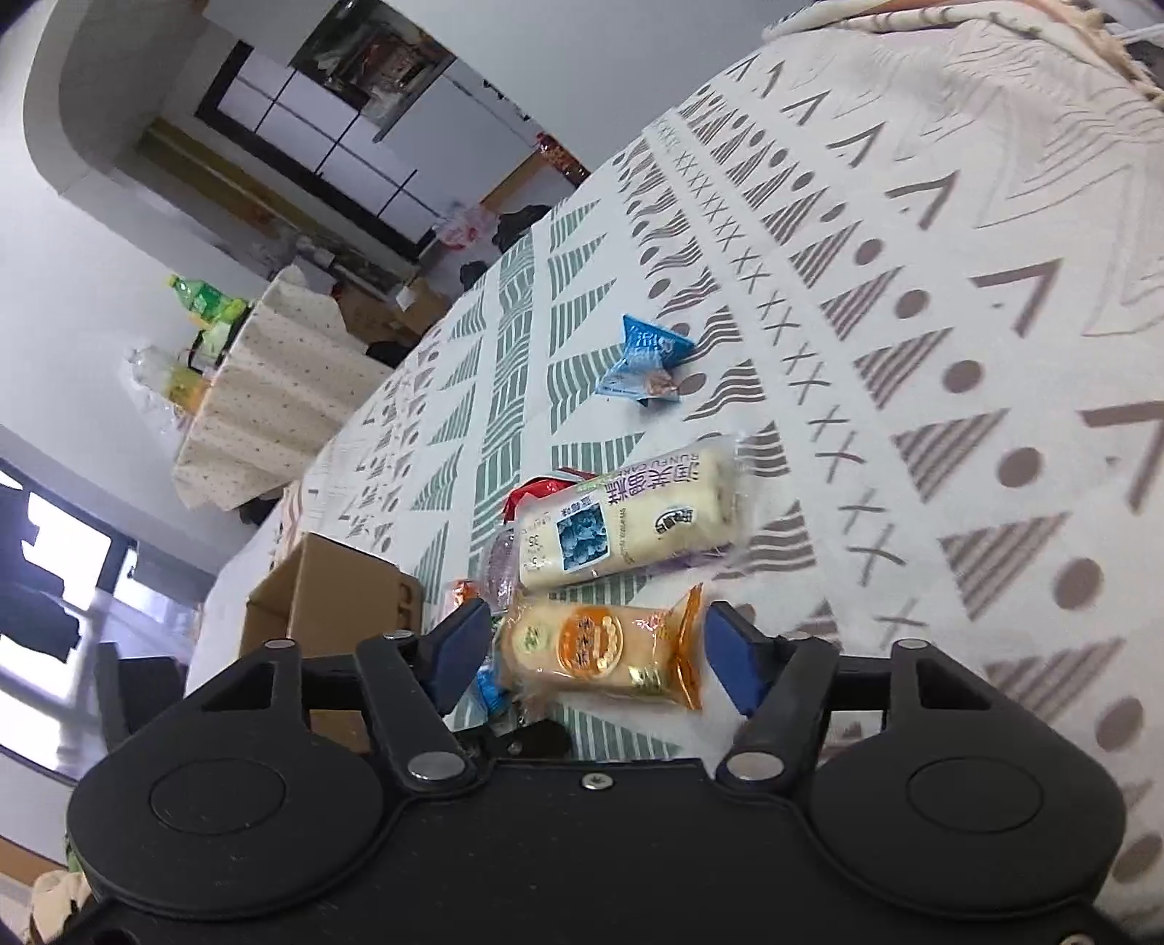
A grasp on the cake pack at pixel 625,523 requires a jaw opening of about 44mm.
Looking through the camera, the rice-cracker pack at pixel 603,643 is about 208mm away.
